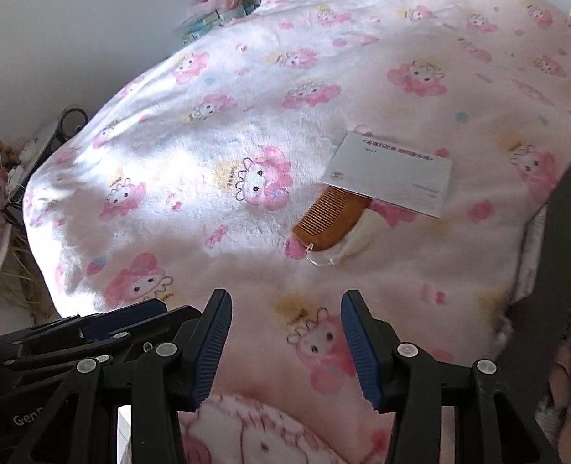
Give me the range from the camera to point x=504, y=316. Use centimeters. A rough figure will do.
19
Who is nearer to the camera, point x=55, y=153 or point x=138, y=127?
point x=138, y=127
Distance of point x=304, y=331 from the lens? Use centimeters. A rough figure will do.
25
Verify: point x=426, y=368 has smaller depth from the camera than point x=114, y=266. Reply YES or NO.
YES
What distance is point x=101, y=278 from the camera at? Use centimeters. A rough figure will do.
28
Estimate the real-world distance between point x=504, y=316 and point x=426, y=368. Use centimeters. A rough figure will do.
21
